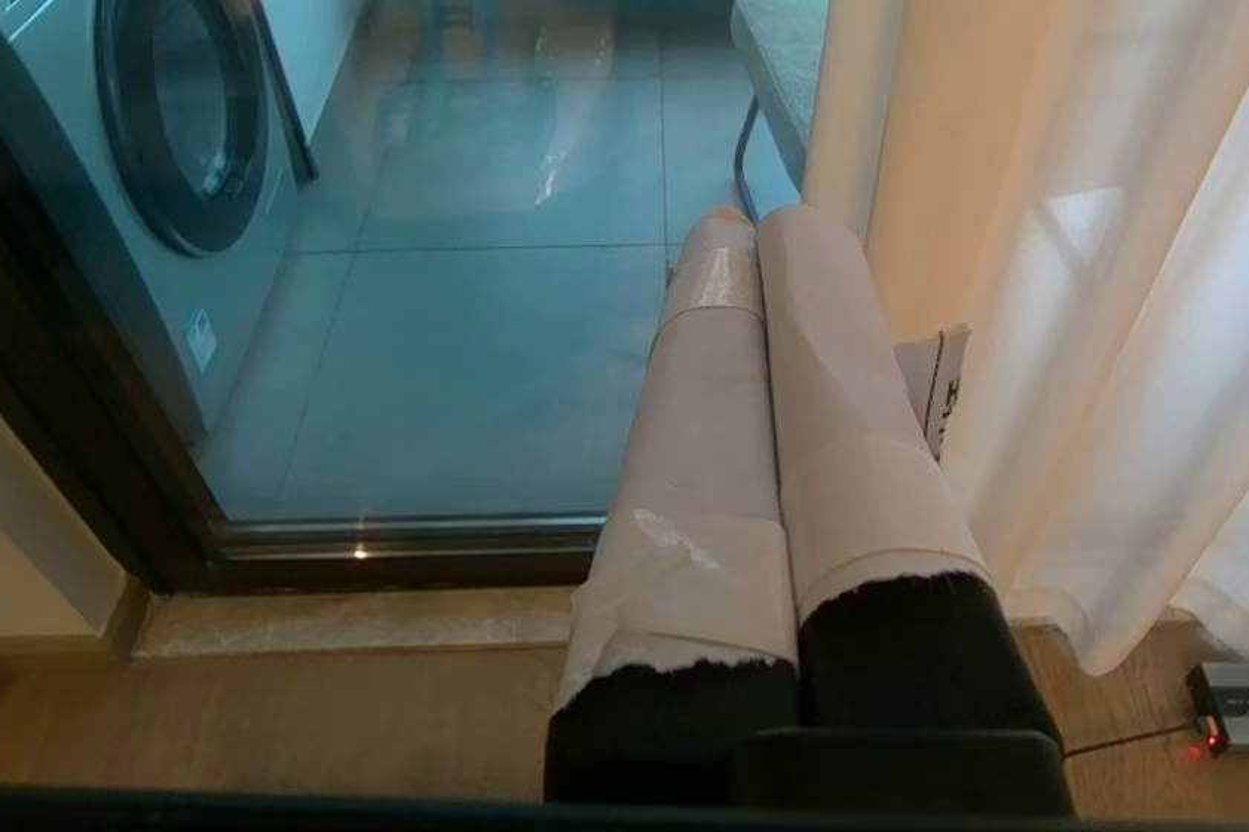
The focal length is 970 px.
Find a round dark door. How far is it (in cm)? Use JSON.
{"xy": [118, 83], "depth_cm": 79.9}
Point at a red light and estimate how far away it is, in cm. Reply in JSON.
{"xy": [1214, 743], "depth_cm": 118.2}
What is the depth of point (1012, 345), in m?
0.801
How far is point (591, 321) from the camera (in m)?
1.010
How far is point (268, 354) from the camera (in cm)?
104.0
